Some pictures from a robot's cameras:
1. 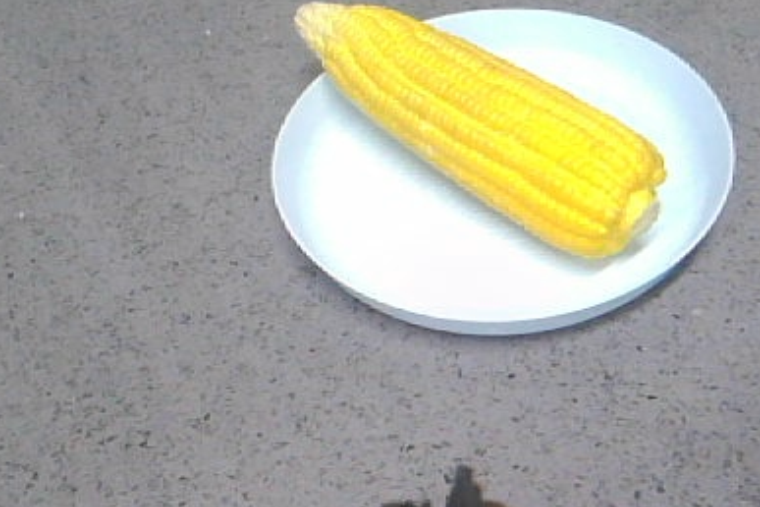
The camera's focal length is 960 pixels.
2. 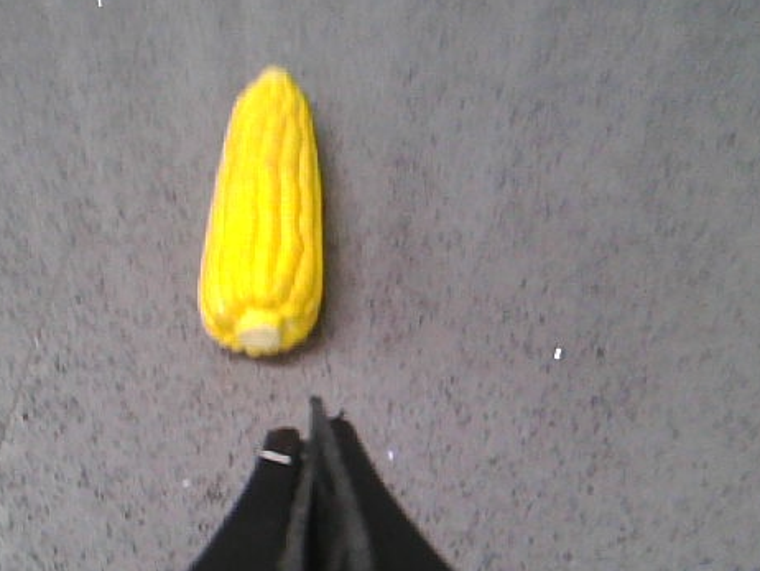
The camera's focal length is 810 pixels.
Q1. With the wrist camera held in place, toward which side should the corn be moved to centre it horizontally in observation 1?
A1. left

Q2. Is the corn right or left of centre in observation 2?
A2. left

